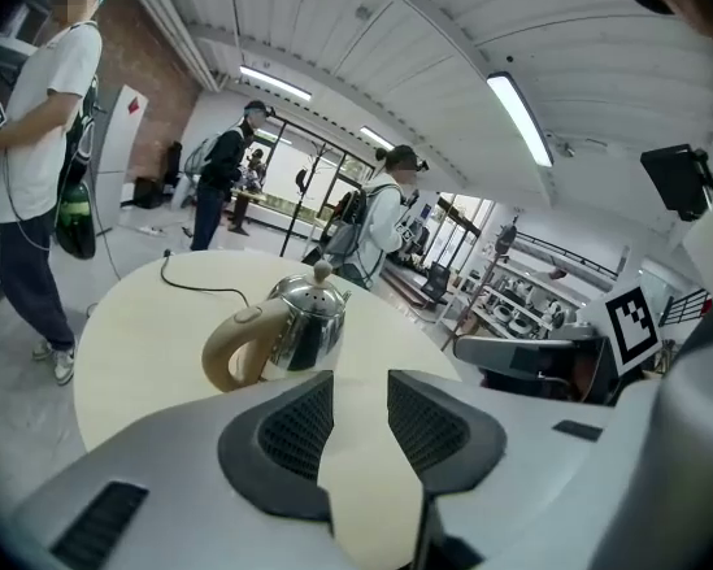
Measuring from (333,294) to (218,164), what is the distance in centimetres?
184.9

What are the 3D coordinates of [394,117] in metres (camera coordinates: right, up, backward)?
(0.633, 2.831, -2.658)

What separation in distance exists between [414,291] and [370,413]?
4112 millimetres

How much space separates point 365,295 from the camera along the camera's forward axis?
95.8 centimetres

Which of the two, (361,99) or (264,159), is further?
(264,159)

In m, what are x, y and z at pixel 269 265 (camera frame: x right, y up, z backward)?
(-0.370, 0.082, -0.791)

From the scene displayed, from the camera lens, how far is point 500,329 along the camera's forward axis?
2.434 m

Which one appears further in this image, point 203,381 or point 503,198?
point 503,198

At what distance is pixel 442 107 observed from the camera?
6.305ft

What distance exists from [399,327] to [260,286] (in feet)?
1.764

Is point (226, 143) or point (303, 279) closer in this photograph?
point (303, 279)

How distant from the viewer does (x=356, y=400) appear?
363mm

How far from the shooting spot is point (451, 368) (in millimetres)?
627

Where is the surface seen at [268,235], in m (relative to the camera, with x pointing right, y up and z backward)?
(-1.897, 1.053, -3.931)

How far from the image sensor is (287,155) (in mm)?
4242

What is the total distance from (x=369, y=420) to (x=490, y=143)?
3464mm

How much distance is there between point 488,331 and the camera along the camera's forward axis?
253.3 cm

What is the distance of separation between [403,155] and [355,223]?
1.876ft

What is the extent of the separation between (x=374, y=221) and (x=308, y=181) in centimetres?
169.5

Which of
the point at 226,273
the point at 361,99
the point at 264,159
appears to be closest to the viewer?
the point at 226,273

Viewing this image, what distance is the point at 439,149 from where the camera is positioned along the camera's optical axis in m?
3.080

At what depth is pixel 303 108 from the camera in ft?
11.435

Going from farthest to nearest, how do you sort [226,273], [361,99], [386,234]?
[361,99] > [386,234] > [226,273]
